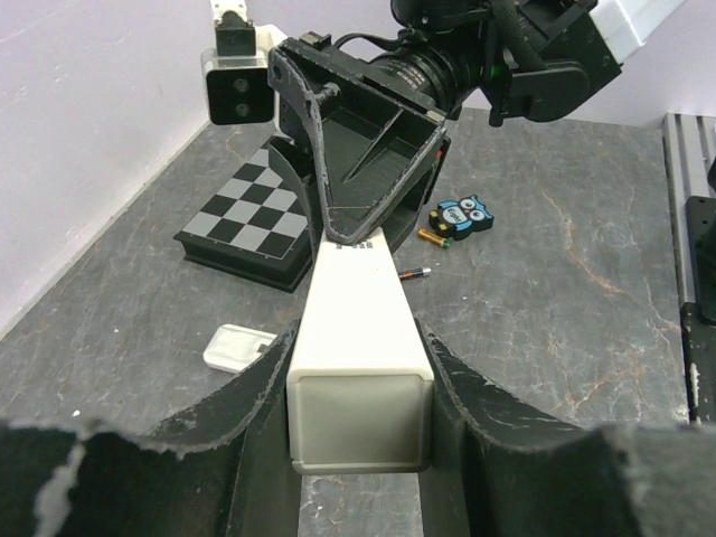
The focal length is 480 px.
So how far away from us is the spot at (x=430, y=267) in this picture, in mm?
It's about 564 mm away.

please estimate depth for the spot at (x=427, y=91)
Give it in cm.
Somewhere near 27.4 cm.

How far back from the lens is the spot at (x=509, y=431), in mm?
About 69 mm from the camera.

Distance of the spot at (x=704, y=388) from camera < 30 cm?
Nope.

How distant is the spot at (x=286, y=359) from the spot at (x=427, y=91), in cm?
Estimated: 21.2 cm.

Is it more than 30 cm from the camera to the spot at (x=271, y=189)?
Yep.

